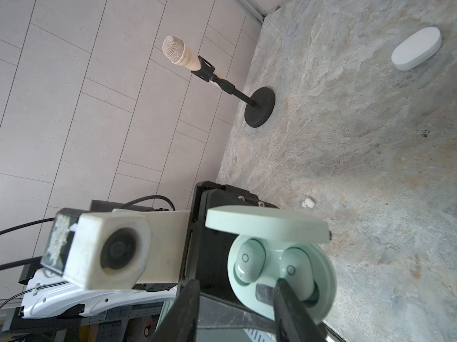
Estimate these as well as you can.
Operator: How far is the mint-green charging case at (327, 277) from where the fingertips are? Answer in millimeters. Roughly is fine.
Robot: 41
